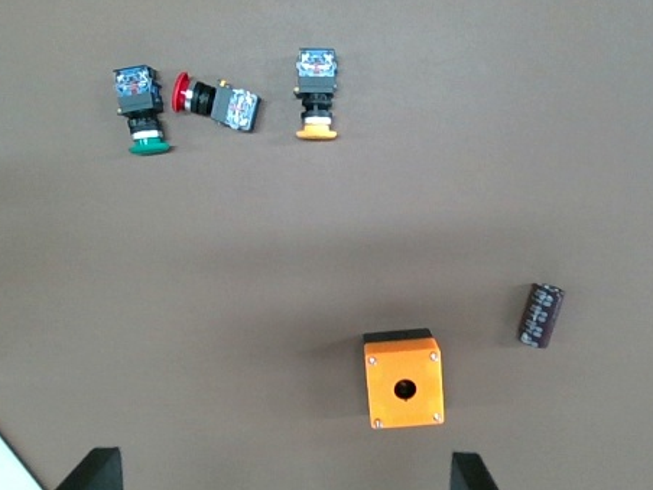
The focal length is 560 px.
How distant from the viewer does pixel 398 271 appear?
577 mm

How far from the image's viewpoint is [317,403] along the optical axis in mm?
606

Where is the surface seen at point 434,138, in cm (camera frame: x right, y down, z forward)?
(10.6, -10.5, 55.2)

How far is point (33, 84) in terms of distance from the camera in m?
0.554

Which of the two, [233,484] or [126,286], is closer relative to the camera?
[126,286]

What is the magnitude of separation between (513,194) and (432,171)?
8.5 cm

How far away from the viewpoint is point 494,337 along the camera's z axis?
0.587 m

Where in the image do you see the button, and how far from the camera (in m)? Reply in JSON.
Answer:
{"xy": [140, 103], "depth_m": 0.525}

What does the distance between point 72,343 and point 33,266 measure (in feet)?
0.299

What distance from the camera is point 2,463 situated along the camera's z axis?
23.69 inches

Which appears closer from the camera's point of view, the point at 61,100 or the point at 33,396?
the point at 61,100

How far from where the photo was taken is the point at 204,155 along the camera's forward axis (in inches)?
22.11

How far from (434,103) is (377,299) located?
0.671ft

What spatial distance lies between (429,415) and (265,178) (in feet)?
0.935

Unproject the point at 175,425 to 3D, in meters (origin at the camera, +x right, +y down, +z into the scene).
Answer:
(-0.168, 0.201, 0.615)

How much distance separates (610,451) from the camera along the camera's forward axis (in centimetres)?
60.7

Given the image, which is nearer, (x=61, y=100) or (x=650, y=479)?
(x=61, y=100)

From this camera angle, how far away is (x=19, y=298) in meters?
0.593
